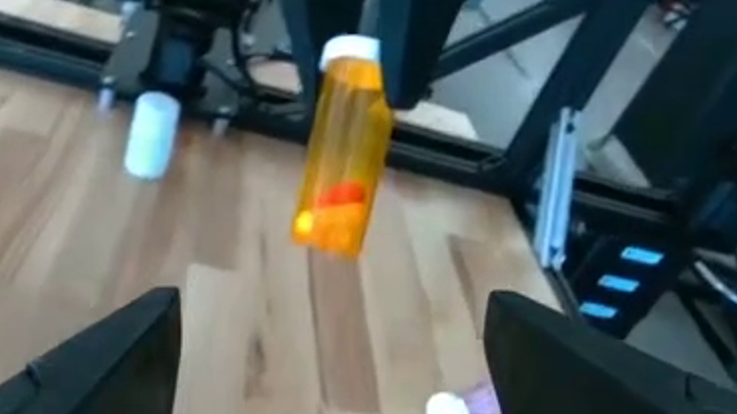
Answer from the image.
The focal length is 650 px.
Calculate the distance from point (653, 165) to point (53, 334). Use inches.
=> 121.9 inches
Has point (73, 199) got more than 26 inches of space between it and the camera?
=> no
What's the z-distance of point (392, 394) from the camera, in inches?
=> 16.8 inches
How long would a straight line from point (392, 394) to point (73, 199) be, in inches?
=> 10.5 inches
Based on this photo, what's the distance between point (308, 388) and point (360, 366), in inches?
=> 1.8 inches
